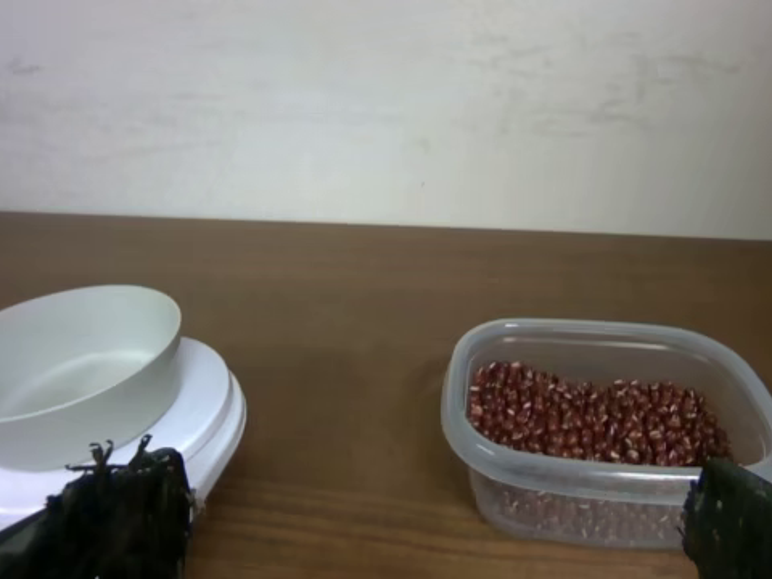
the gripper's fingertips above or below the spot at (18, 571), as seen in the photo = above
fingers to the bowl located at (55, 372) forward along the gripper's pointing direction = 193 mm
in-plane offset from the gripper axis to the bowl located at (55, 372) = 240 mm left / 107 mm down
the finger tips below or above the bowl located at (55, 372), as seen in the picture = below
